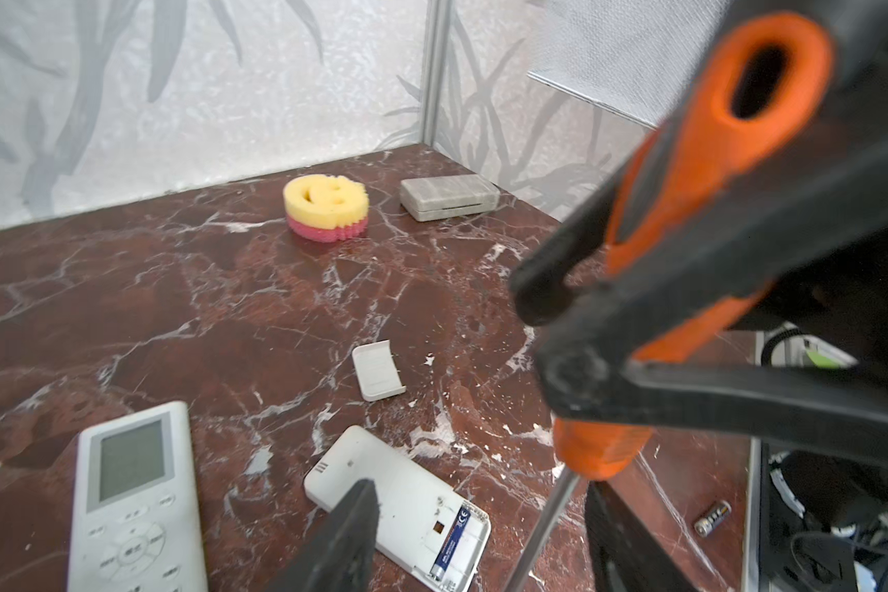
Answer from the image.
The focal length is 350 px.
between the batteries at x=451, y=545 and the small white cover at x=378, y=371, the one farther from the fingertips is the small white cover.
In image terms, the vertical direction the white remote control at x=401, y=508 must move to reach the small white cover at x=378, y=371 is up.
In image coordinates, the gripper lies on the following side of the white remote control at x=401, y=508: right.
